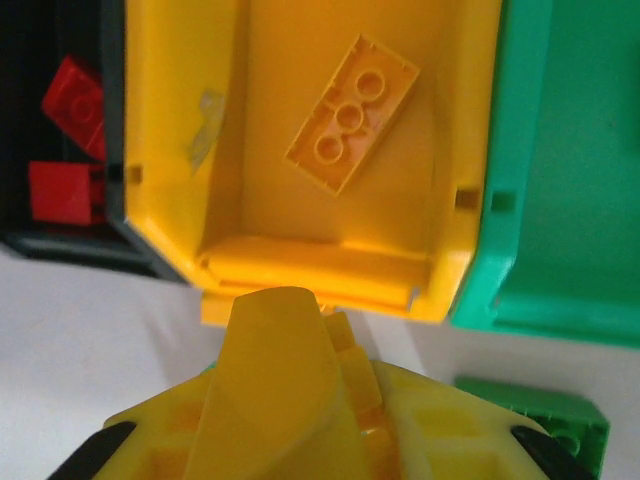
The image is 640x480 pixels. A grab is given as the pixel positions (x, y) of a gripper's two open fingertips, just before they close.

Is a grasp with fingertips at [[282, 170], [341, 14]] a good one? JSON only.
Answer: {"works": false, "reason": "slips"}

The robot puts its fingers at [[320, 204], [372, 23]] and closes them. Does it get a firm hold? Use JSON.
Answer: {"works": true}

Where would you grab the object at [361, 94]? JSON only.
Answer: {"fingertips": [[309, 187], [390, 39]]}

